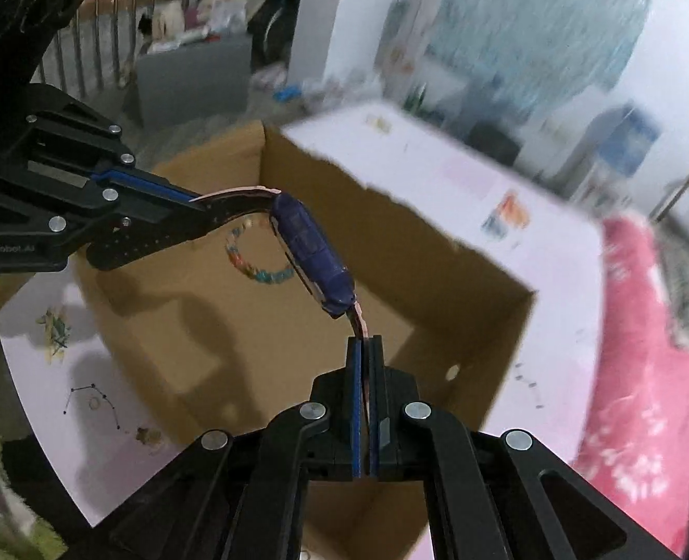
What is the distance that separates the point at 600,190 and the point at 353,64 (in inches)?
60.60

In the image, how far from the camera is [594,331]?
32.0 cm

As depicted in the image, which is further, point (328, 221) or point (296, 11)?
point (296, 11)

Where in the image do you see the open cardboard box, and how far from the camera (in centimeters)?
(465,344), 28.2 centimeters

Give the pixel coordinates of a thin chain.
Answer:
[94, 385]

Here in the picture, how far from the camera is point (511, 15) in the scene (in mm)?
1081

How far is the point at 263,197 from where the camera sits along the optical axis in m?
0.124

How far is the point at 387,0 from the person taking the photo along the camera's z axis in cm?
130.1

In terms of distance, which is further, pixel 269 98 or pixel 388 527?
pixel 269 98

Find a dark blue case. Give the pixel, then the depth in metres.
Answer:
(311,252), 0.111 metres

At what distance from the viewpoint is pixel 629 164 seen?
102.7cm

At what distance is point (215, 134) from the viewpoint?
4.120 ft

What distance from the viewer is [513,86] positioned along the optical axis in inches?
53.46

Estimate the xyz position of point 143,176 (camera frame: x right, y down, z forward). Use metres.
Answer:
(-0.086, -0.042, 0.111)

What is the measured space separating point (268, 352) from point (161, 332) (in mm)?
104

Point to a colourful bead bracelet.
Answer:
(257, 259)

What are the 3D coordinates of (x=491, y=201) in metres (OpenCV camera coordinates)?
(0.236, -0.126, 0.465)

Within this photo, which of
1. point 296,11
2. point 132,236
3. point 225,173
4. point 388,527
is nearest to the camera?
point 132,236

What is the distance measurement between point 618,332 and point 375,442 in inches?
17.15

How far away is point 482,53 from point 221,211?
6.254 ft

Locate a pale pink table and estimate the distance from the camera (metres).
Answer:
(490, 197), 0.471 metres

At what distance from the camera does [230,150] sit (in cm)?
26.3
